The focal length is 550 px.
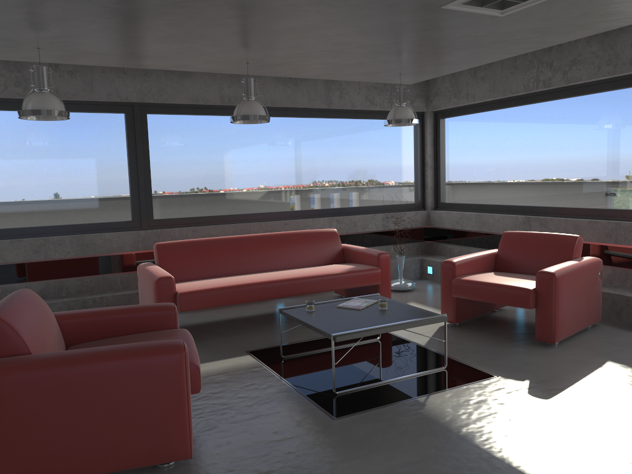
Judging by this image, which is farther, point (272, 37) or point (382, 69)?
point (382, 69)

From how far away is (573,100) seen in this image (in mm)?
6236

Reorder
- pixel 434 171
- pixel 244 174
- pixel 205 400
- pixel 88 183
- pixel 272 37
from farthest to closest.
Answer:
1. pixel 434 171
2. pixel 244 174
3. pixel 88 183
4. pixel 272 37
5. pixel 205 400

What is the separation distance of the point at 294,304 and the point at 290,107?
2606 millimetres

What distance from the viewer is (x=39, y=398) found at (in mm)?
2668

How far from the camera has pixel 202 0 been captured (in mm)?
3418

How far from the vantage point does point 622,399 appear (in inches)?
143

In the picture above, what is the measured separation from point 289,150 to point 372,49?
2.73 metres

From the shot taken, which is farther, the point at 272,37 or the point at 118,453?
the point at 272,37

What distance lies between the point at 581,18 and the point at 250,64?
2.91m

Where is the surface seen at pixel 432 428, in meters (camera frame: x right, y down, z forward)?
(0.70, 1.15, 3.29)

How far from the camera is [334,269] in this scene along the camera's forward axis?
19.6 ft

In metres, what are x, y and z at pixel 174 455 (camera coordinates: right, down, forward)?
(-0.75, 1.15, 2.90)

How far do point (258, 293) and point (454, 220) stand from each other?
3682 millimetres

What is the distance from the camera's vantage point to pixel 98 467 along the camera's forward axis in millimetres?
2786

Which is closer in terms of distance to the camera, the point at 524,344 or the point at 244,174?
the point at 524,344

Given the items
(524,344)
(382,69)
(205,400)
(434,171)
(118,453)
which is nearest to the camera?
(118,453)

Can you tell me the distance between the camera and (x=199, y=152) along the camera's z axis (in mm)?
6844

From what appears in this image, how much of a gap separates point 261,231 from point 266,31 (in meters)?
3.35

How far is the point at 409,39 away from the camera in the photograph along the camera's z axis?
4572 millimetres

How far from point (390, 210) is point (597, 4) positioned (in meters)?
4.65

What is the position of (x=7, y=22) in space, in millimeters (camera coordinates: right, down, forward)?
(-2108, -1463, 3734)

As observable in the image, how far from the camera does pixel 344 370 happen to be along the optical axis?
4.34 metres
